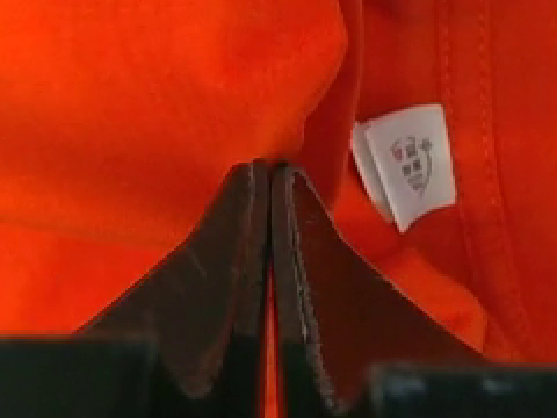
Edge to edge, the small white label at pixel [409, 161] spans 2.1cm.
